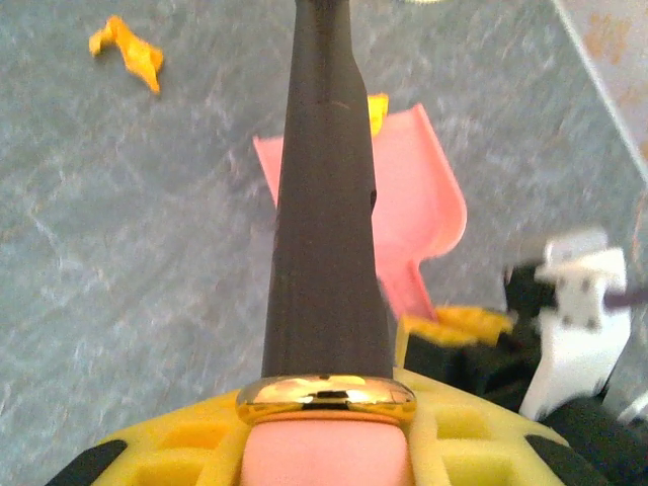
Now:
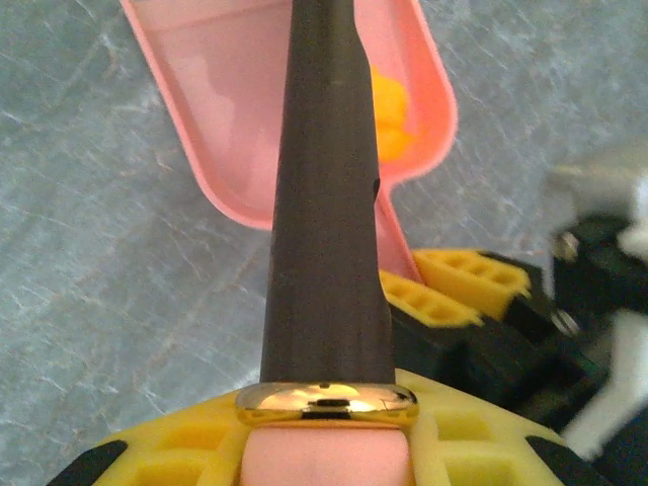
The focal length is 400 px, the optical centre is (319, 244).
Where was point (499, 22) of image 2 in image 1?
[491, 150]
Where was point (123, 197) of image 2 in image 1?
[226, 252]
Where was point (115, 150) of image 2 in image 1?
[226, 221]
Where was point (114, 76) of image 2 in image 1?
[232, 176]
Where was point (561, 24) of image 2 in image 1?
[539, 153]
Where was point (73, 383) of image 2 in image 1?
[174, 380]
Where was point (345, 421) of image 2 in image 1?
moved
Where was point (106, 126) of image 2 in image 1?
[223, 206]
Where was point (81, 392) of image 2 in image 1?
[179, 388]
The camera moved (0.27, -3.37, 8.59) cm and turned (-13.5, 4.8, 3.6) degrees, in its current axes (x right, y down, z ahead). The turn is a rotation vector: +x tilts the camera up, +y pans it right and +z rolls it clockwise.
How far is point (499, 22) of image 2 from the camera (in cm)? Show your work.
In image 1: (491, 150)
Lens distortion: small
Without the rotation = (491, 150) rotated by (13.5, -4.8, -3.6) degrees = (456, 37)
Parallax in x = 456 - 499 = -43 px
Pixels from centre = 456 - 319 = 137 px
Depth = (focal length * move right - pixels from centre * move ahead) / parallax = (400 * 0.27 - 137 * 8.59) / (-43) = (108 - 1176.83) / (-43) = -1068.83 / (-43) = 24.9 cm
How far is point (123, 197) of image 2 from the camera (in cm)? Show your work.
In image 1: (226, 252)
Lens distortion: small
Without the rotation = (226, 252) rotated by (13.5, -4.8, -3.6) degrees = (185, 163)
Parallax in x = 185 - 123 = 62 px
Pixels from centre = 185 - 319 = -134 px
Depth = (focal length * move right - pixels from centre * move ahead) / parallax = (400 * 0.27 - (-134) * 8.59) / 62 = (108 - (-1151.06)) / 62 = 1259.06 / 62 = 20.3 cm
